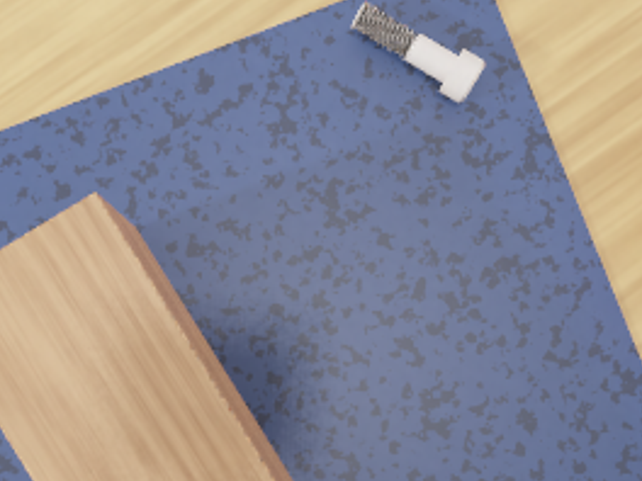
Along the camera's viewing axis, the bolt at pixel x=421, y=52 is 0.252 meters out.
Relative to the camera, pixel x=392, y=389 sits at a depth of 0.250 meters.
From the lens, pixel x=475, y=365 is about 0.251 meters away.
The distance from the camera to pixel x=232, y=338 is 0.251 meters.
